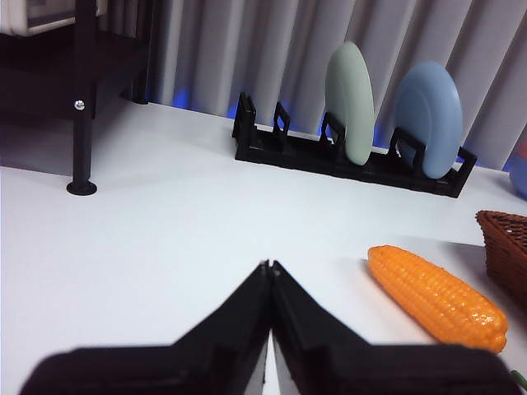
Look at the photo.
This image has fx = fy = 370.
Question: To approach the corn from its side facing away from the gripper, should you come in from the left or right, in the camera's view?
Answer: Right

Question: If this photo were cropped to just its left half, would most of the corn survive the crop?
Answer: No

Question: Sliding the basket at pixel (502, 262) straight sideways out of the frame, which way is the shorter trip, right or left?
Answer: Right

